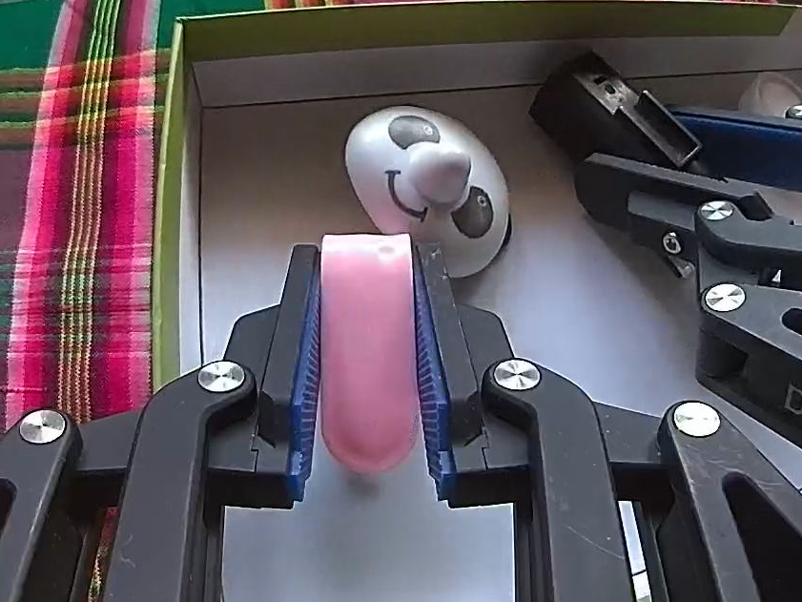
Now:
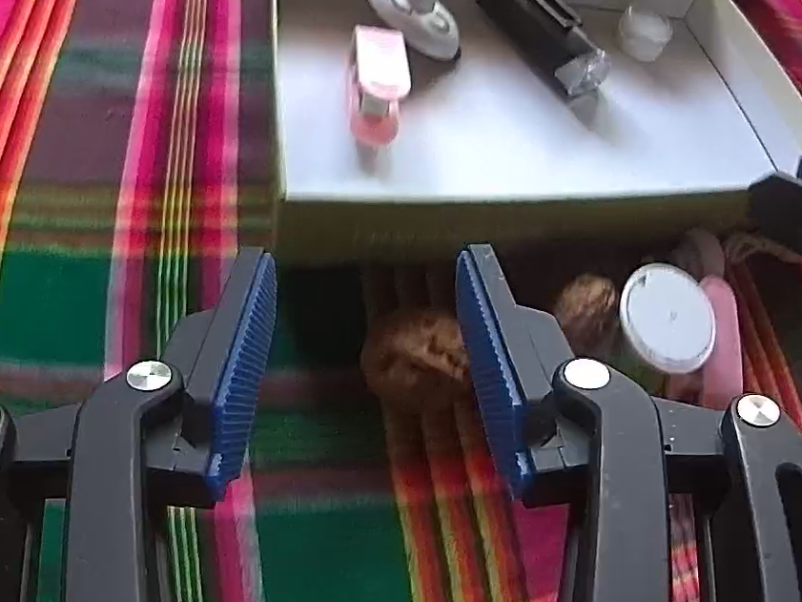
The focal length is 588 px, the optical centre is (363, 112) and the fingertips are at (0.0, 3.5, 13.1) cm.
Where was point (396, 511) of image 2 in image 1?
out of view
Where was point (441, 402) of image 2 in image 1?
out of view
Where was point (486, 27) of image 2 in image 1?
[551, 159]
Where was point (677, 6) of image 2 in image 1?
out of view
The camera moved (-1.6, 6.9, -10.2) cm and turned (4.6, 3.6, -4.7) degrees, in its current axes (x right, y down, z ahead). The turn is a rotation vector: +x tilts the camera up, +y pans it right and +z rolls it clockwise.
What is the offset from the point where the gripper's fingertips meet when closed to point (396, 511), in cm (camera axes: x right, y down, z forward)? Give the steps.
Same point in image 1: out of view, so can't triangulate
Depth ~ 12.8 cm
Right of the camera ~ 0.9 cm
Down from the camera ~ 10.4 cm
From the fingertips = (right, down, depth) - fingertips = (0.9, 10.4, 12.8) - (0.0, 3.5, 13.1) = (0.9, 6.9, -0.3) cm
Between the fingers? no
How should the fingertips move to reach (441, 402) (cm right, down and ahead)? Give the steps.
Same point in image 1: out of view, so can't triangulate
Depth ~ 13.8 cm
Right of the camera ~ 2.0 cm
Down from the camera ~ 7.5 cm
From the fingertips = (right, down, depth) - fingertips = (2.0, 7.5, 13.8) - (0.0, 3.5, 13.1) = (2.0, 4.0, 0.7) cm
Between the fingers? no
